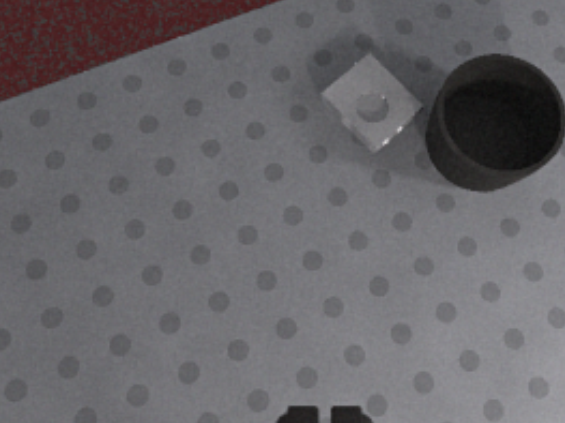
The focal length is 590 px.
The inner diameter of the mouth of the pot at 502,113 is 98 mm.
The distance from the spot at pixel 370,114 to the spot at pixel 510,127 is 132 mm.
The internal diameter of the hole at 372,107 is 30 mm.
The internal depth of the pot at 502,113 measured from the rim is 63 mm.
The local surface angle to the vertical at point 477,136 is 90°.
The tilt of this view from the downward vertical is 13°.
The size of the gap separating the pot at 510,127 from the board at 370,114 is 8 mm.
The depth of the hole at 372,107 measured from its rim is 5 mm.
